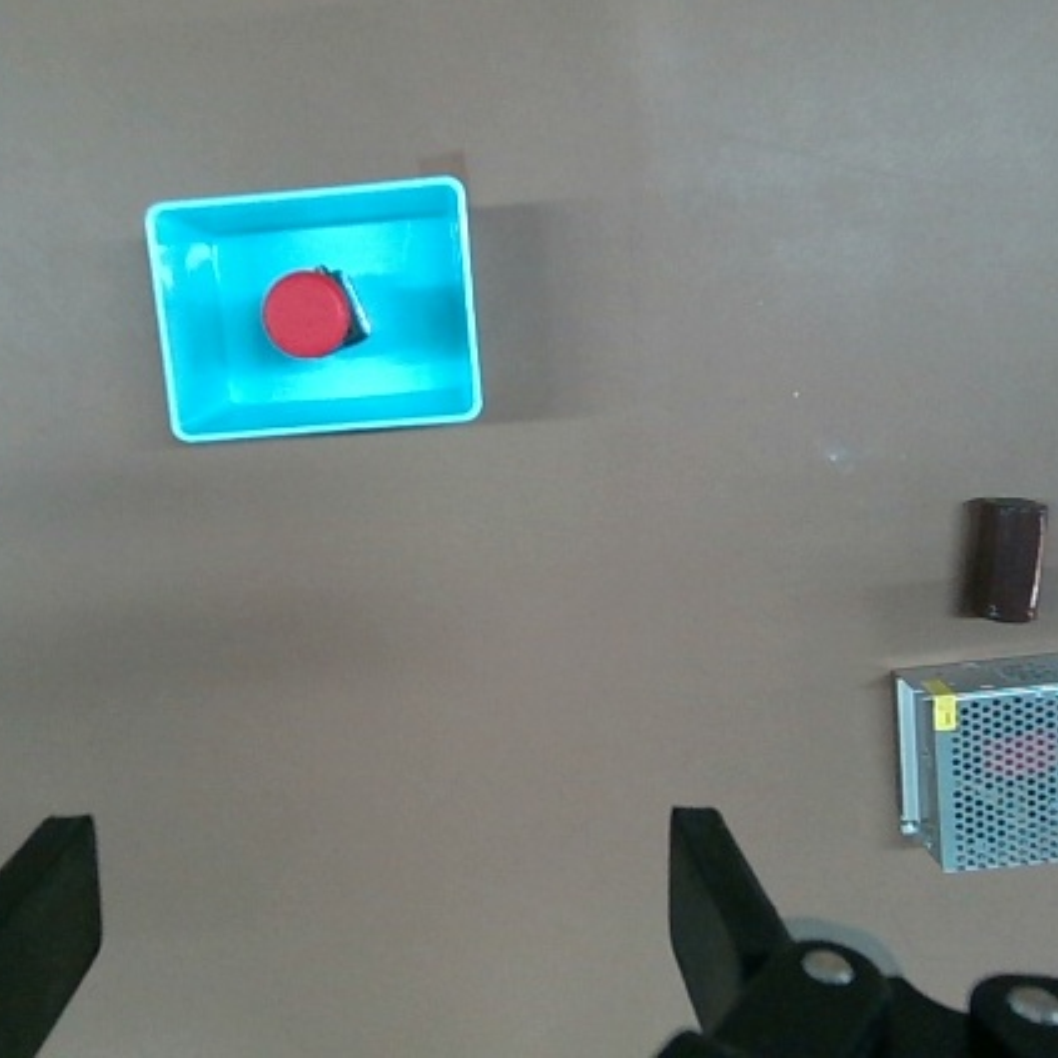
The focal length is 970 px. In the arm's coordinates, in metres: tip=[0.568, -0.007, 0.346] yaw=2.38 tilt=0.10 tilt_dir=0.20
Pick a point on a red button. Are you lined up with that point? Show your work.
Red button: at (306, 306)
Going straight down, the gripper lands at: (471, 468)
Gap right in the picture: about -0.064 m
Gap up in the picture: about 0.088 m
Picture right, in the arm's axes = (cos(yaw), sin(yaw)) = (cos(2.38), sin(2.38)) = (-0.724, 0.690)
Picture up, in the arm's axes = (-sin(yaw), cos(yaw)) = (-0.690, -0.724)
Move = gap right * picture right + gap up * picture up = -0.064 * (-0.724, 0.690) + 0.088 * (-0.690, -0.724) = (-0.014, -0.108) m
Goal = tip + move = (0.568, -0.007) + (-0.014, -0.108) = (0.554, -0.115) m
Distance to move = sqrt((-0.014)^2 + (-0.108)^2) = 0.109 m
Lined up (within 0.02 m)? 0.109 >= 0.02, so no
